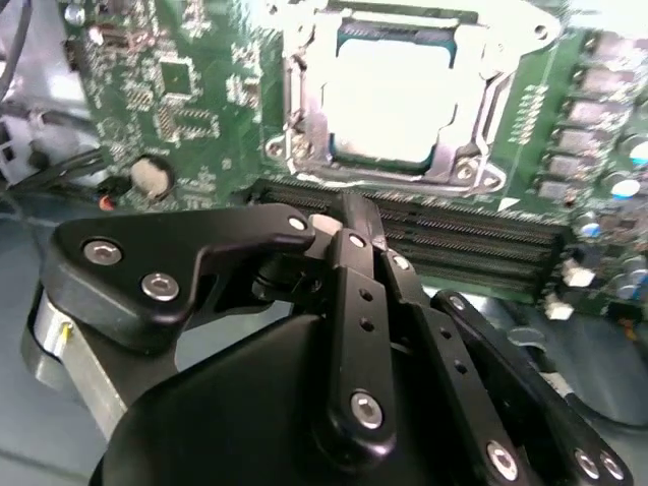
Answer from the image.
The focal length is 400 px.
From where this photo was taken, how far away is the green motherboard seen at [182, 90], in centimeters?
17.7 cm.

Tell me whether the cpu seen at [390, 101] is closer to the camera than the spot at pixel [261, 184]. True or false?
true

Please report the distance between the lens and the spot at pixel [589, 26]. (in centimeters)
Approximately 12.9 cm.

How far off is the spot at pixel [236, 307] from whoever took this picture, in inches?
About 4.2 in.

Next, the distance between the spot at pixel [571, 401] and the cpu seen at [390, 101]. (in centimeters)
About 13.7 cm apart.

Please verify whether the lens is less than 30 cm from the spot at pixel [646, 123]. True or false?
true

